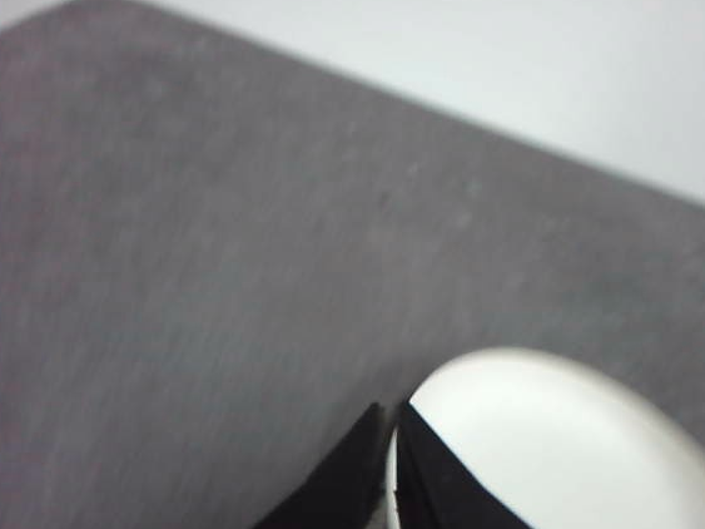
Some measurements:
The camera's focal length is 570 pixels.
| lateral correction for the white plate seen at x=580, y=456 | right 10.6 centimeters |
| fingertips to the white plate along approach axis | 16.3 centimeters |
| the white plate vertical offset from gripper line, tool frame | down 13.4 centimeters |
